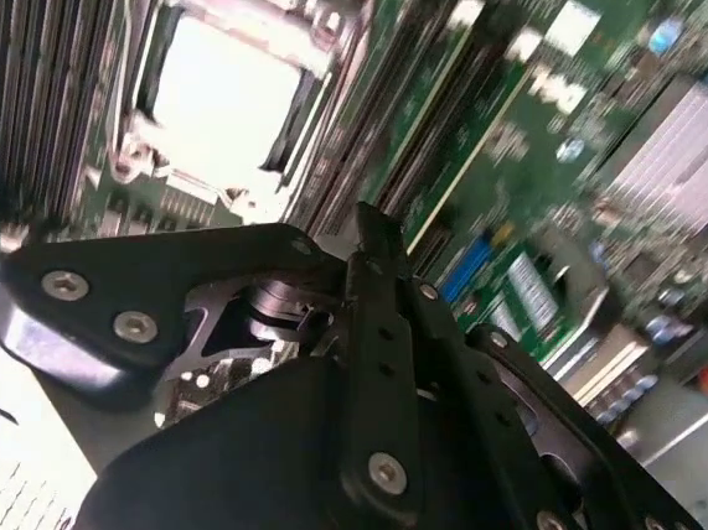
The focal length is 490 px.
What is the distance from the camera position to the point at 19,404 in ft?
0.24

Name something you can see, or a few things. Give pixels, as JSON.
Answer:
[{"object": "green strip", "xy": [474, 151]}]

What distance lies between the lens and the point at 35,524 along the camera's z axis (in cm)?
18.3

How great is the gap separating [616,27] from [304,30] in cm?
10.3

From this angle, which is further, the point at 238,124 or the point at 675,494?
the point at 675,494

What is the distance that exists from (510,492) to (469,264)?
138 millimetres

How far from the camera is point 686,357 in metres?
0.22

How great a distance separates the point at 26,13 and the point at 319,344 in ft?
0.49

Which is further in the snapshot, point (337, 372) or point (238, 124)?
point (238, 124)

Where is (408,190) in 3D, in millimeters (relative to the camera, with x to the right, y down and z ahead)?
(21, -29, 190)

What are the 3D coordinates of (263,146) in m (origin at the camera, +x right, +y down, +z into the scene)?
(-0.033, -0.043, 0.177)

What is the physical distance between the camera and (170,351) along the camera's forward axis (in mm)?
73

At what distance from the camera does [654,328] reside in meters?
0.22

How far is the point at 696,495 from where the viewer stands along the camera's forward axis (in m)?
0.21

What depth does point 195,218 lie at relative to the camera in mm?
199

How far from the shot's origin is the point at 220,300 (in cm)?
9.9

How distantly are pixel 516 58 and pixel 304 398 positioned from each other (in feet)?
0.41

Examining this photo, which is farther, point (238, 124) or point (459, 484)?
point (238, 124)
